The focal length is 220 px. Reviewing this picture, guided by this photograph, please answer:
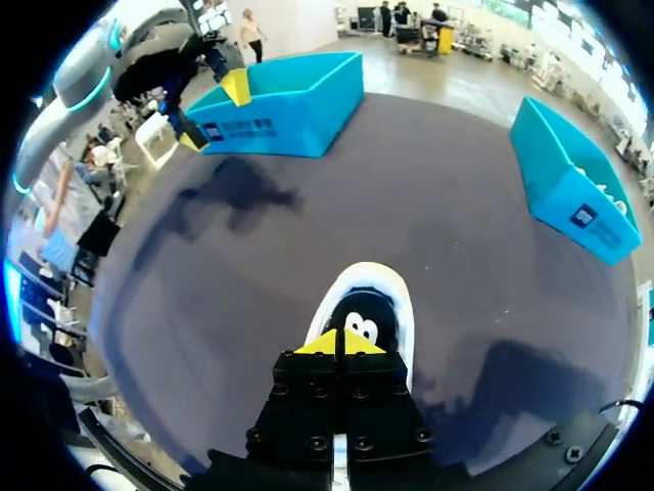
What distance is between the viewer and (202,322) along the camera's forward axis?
26.0cm

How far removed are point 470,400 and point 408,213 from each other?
276mm

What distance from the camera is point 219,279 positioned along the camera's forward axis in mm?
287

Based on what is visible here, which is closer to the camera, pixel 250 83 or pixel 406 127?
pixel 406 127

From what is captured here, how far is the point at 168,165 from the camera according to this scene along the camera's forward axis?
479 millimetres

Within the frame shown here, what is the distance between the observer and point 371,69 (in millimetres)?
605

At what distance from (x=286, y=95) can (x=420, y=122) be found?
1.011 ft

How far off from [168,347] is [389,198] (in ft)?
1.442

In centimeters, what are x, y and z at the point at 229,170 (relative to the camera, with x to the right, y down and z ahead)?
(-24.1, -17.5, 39.5)

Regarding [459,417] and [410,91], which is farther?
[410,91]

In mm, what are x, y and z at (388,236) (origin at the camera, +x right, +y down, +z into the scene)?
(64, -20, 289)

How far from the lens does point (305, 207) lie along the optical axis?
0.325 m

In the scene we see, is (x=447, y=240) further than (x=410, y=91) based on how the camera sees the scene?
No

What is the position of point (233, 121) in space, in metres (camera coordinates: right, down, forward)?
(-0.213, -0.257, 0.329)

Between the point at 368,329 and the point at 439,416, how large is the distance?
6.73 inches

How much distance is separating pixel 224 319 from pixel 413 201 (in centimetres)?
32.8

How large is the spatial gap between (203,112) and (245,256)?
33.7cm

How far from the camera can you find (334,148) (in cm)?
38.0

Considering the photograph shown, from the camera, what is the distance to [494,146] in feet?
1.183

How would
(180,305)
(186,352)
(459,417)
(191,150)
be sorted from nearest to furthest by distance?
(459,417) → (186,352) → (180,305) → (191,150)

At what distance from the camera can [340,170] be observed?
0.352 meters

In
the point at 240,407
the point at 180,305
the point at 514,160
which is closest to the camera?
the point at 240,407

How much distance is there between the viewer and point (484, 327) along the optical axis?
0.723ft
